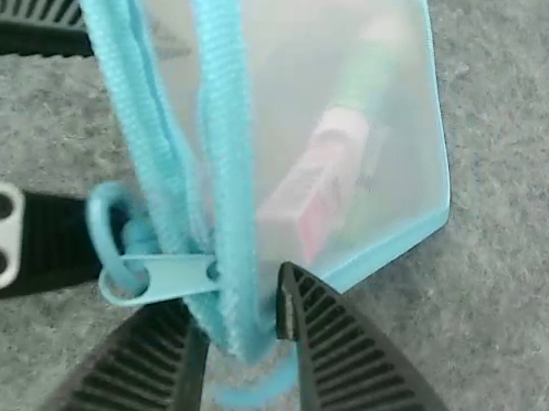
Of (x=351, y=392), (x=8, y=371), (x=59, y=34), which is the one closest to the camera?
(x=351, y=392)

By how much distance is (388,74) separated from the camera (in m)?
0.252

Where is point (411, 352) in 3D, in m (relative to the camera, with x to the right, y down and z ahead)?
(0.070, 0.076, 0.256)

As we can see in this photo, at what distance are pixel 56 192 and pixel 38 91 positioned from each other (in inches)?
1.93

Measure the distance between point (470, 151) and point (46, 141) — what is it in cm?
22.0

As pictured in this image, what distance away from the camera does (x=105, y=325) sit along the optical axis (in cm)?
22.9

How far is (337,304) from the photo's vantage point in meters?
0.113

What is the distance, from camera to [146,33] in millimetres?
109

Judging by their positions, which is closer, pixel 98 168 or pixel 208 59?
pixel 208 59

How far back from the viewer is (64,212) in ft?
0.380

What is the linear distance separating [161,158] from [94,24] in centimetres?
3.0

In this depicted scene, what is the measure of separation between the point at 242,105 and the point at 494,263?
22.2cm

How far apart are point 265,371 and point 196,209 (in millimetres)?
159

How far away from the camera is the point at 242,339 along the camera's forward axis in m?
0.110

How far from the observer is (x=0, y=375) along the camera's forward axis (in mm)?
219

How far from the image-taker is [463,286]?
26.6 cm

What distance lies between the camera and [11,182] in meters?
0.228

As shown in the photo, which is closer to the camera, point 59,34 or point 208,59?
point 208,59

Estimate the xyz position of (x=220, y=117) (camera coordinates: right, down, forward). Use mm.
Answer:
(-10, -17, 93)

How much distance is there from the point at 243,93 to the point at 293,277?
0.164ft

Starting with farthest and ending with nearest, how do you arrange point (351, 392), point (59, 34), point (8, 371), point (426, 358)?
1. point (426, 358)
2. point (8, 371)
3. point (59, 34)
4. point (351, 392)

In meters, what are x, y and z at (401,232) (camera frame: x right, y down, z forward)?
(0.065, 0.014, 0.253)

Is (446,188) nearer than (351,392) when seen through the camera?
No
